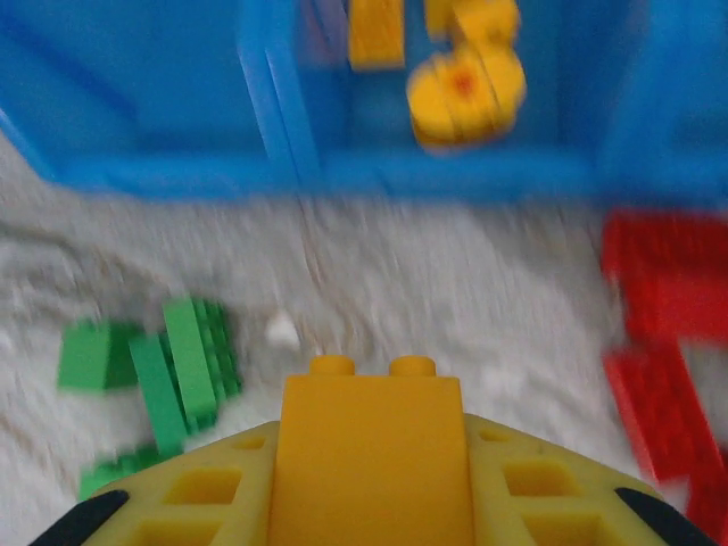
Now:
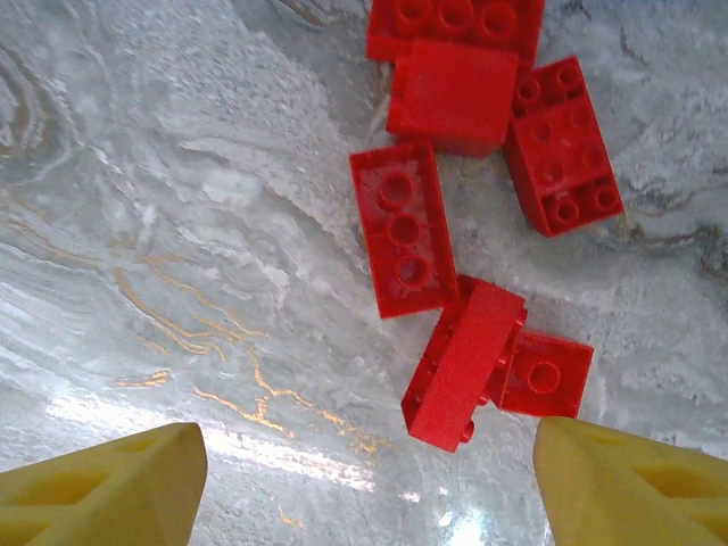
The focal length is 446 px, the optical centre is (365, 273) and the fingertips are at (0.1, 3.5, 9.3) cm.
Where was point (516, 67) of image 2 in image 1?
out of view
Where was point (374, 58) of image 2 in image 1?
[606, 269]
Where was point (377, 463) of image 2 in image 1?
out of view
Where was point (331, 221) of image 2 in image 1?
[585, 397]
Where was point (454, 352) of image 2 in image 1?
out of view
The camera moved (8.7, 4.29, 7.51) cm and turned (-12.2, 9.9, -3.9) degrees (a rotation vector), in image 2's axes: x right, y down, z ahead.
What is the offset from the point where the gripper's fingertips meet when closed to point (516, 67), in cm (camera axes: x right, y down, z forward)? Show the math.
In image 1: out of view, so can't triangulate
Depth by eye ≈ 15.7 cm
Right of the camera = (x - centre x) × depth / focal length = (516 - 365) × 15.7 / 446 = 5.3 cm
Down from the camera = (y - centre y) × depth / focal length = (67 - 273) × 15.7 / 446 = -7.3 cm
Offset = (right, down, depth) - fingertips = (5.3, -7.3, 15.7) - (0.1, 3.5, 9.3) = (5.2, -10.8, 6.4) cm
Between the fingers? no
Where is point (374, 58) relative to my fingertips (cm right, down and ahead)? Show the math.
In image 1: (606, 269)
Lens distortion: small
Corrected for the turn = (606, 269) rotated by (12.2, -9.9, 3.9) degrees = (521, 189)
Disparity in x = 521 - 374 = 147 px
Pixels from centre = 521 - 365 = 156 px
Depth = (focal length × move right - pixels from centre × move ahead) / disparity = (446 × 8.7 - 156 × 7.51) / 147 = (3880.2 - 1171.56) / 147 = 2708.64 / 147 = 18.4 cm
Right of the camera = (x - centre x) × depth / focal length = (374 - 365) × 18.4 / 446 = 0.4 cm
Down from the camera = (y - centre y) × depth / focal length = (58 - 273) × 18.4 / 446 = -8.9 cm
Offset = (right, down, depth) - fingertips = (0.4, -8.9, 18.4) - (0.1, 3.5, 9.3) = (0.3, -12.4, 9.1) cm
Between the fingers? no
